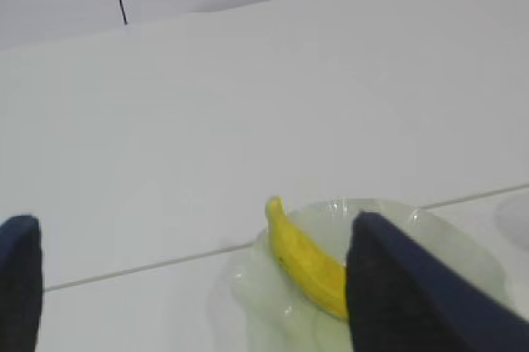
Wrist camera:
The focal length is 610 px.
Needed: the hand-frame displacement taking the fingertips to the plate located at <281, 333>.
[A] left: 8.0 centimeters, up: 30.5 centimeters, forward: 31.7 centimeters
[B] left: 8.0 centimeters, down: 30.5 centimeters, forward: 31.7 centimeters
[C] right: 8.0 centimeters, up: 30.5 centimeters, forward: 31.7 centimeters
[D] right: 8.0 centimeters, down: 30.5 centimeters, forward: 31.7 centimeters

[D] right: 8.0 centimeters, down: 30.5 centimeters, forward: 31.7 centimeters

